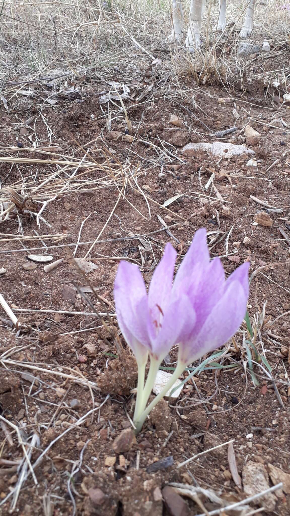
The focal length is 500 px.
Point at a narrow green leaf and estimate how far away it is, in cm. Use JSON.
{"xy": [197, 370], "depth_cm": 31.9}
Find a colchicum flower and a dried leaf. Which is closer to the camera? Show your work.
Colchicum flower: pixel (177, 312), depth ≈ 22.2 cm
Dried leaf: pixel (233, 466), depth ≈ 28.0 cm
Depths: 22.2 < 28.0
Answer: colchicum flower
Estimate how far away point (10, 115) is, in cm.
69.4
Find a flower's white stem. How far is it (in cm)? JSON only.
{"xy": [160, 395], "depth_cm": 25.3}
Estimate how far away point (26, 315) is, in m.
0.359
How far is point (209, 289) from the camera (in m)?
0.231
